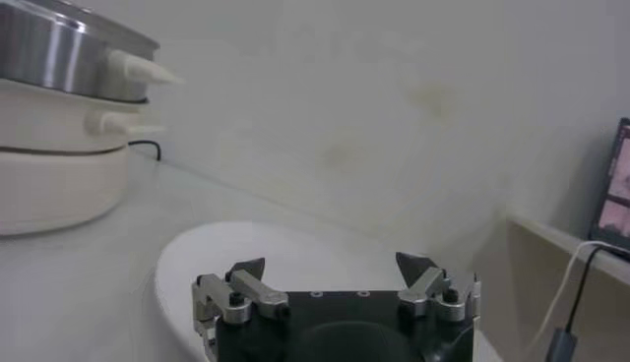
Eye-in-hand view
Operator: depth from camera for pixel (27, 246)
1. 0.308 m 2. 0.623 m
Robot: 1
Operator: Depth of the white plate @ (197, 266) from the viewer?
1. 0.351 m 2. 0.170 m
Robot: 1
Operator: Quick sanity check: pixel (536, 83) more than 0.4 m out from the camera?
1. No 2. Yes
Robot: 2
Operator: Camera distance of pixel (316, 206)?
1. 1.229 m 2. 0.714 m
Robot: 2
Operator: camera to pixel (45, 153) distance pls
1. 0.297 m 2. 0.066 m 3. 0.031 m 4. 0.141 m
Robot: 1
